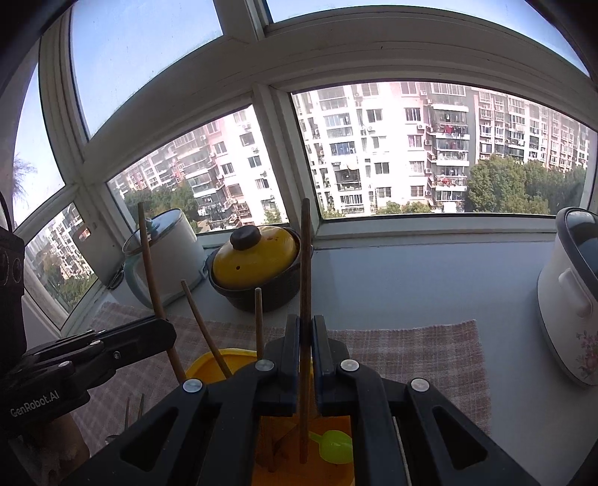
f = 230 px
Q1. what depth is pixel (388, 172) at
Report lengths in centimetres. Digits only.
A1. 40.4

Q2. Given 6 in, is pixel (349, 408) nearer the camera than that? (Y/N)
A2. Y

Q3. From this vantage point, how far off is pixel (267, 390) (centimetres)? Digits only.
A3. 7.0

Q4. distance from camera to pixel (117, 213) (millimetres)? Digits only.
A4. 620

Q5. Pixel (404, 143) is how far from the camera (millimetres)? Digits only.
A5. 357

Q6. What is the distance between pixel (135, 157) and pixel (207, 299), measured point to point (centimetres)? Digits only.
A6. 43.3

